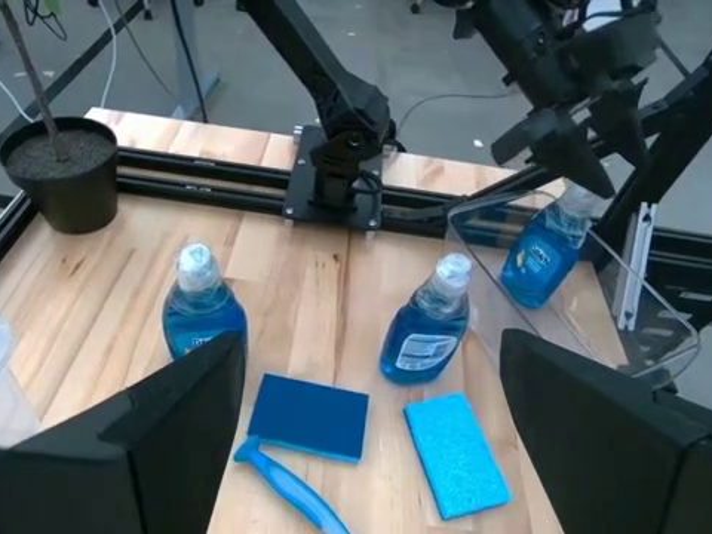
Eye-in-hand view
Input: To crop this photo so the dark blue rectangular sponge at (307, 417) stays in but the light blue sponge at (463, 472) is cut off, which side should I trim from, left or right?
Output: right
Input: In a frame centered on the light blue sponge at (463, 472) with image x pointing right, is the x coordinate of the dark blue rectangular sponge at (307, 417) positive or negative?
Output: negative
